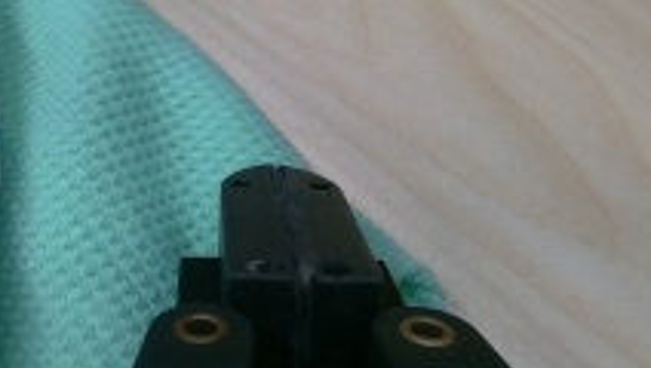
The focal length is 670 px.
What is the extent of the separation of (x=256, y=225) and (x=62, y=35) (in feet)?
0.166

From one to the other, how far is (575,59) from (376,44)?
40mm

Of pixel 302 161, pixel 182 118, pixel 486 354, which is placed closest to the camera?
pixel 486 354

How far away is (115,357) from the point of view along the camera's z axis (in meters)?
0.084

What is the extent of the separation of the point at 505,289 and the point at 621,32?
0.209 ft

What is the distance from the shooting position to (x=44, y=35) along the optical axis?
0.344 feet

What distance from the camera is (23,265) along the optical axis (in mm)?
86

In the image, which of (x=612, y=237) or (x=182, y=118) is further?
(x=612, y=237)

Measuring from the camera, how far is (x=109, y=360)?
0.274ft

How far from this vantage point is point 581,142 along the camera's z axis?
0.450ft

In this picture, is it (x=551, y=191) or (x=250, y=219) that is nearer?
(x=250, y=219)

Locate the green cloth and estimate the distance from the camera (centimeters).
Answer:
[96, 157], 9.1 centimeters

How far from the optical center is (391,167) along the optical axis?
0.429ft

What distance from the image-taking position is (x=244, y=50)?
0.139 metres

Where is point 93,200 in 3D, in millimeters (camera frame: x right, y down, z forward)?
(-32, 2, 89)

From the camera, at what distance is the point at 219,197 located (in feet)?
0.296

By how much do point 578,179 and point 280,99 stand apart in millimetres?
58

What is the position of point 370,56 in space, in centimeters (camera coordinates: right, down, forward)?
(0.9, -2.6, 14.1)
